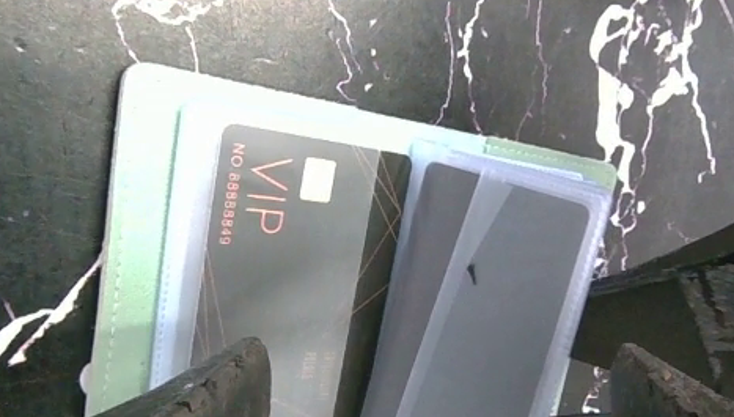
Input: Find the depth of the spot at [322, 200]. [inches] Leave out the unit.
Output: 7.4
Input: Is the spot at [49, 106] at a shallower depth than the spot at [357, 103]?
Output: yes
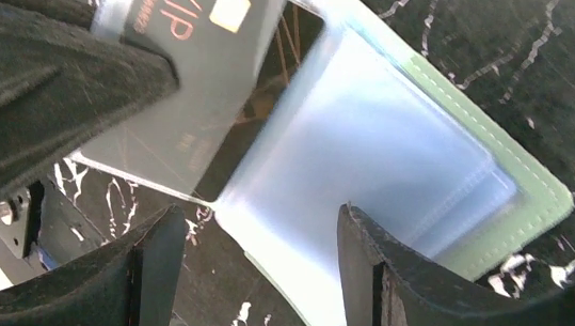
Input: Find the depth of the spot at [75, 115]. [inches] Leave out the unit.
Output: 5.2
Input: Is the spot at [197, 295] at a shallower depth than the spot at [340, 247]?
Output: no
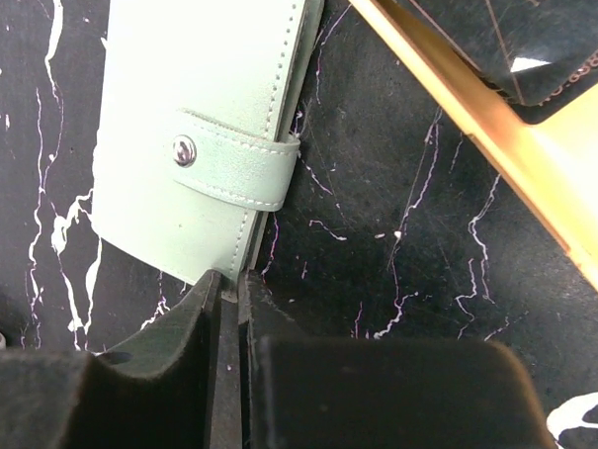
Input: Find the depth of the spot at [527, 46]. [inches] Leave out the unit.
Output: 3.4
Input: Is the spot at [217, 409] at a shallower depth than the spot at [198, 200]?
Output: no
